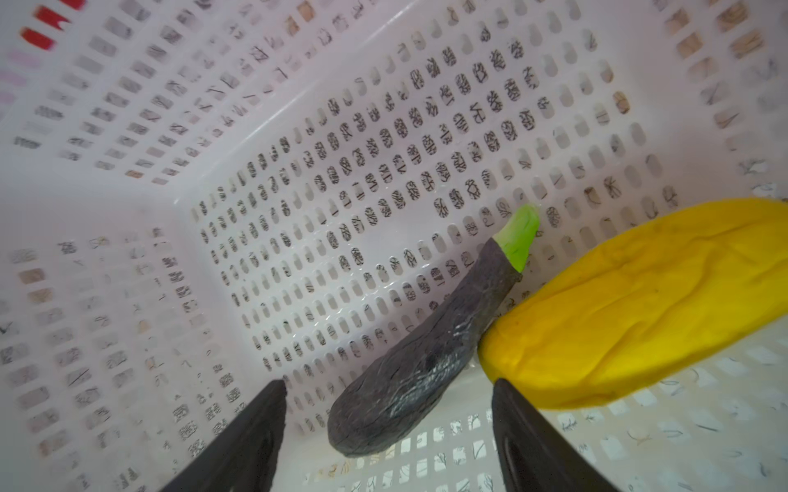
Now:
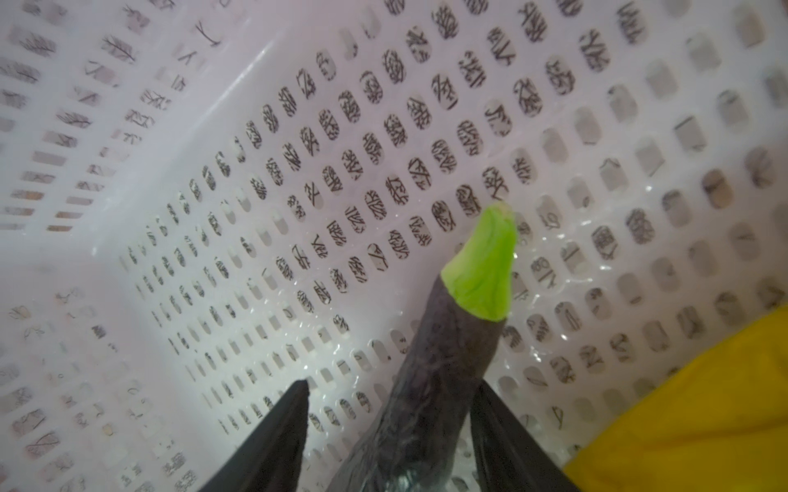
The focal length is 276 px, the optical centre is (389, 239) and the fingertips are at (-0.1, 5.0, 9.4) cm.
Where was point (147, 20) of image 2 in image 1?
[248, 66]
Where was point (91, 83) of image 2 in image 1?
[210, 98]
